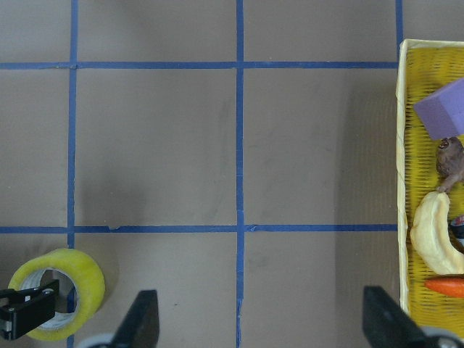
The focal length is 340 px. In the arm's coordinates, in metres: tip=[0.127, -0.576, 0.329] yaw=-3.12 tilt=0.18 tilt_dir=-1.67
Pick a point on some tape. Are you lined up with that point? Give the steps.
Tape: at (75, 264)
Going straight down, the gripper lands at: (239, 232)
Error right in the picture ≈ -0.219 m
Error up in the picture ≈ -0.033 m
Picture right, in the arm's axes = (cos(yaw), sin(yaw)) = (cos(-3.12), sin(-3.12)) = (-1.000, -0.022)
Picture up, in the arm's axes = (-sin(yaw), cos(yaw)) = (0.022, -1.000)
Move = error right × picture right + error up × picture up = -0.219 × (-1.000, -0.022) + (-0.033) × (0.022, -1.000) = (0.218, 0.038) m
Target = tip + move = (0.127, -0.576) + (0.218, 0.038) = (0.345, -0.538) m
Distance to move = √(0.218² + 0.038²) = 0.221 m
Lined up (within 0.02 m)? 0.221 ≥ 0.02, so no
